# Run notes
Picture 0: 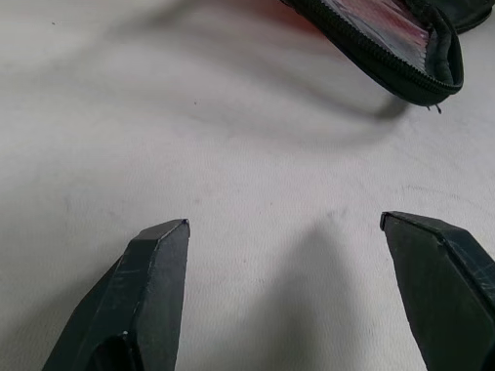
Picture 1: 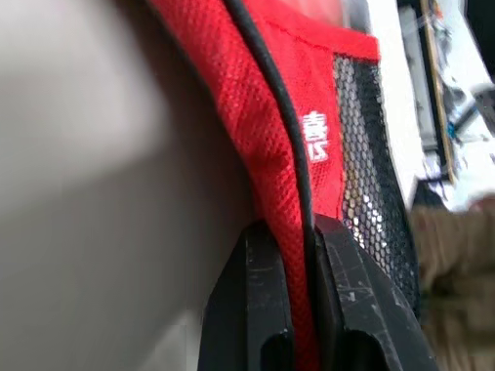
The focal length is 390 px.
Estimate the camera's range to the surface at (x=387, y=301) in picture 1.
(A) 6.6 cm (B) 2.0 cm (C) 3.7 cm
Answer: A
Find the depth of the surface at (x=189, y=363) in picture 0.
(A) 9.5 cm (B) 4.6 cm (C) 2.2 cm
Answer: A
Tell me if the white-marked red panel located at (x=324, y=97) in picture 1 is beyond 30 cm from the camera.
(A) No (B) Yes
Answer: A
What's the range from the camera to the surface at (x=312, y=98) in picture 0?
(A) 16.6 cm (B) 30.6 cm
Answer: A
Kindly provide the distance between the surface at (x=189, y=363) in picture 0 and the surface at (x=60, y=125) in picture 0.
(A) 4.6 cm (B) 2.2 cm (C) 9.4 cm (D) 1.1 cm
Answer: C
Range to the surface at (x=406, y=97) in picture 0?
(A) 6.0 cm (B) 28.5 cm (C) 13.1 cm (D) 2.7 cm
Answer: C
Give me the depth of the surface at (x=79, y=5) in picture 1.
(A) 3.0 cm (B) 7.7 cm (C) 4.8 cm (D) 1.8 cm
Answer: B
